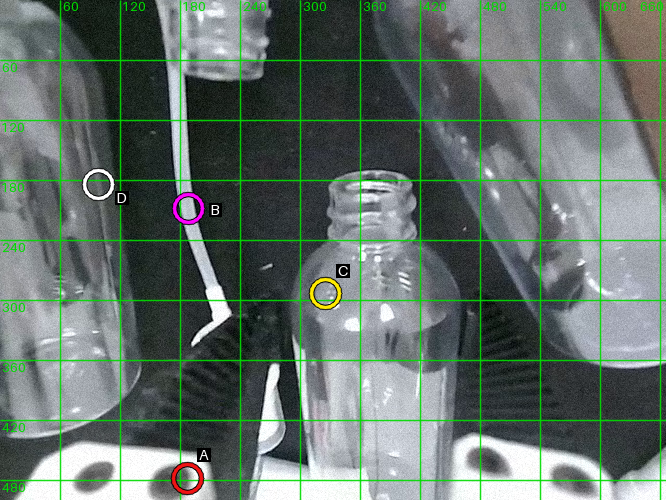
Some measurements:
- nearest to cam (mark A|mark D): mark A
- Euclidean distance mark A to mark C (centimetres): 4.9
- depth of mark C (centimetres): 11.2
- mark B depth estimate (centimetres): 12.8
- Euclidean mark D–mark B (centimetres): 2.3
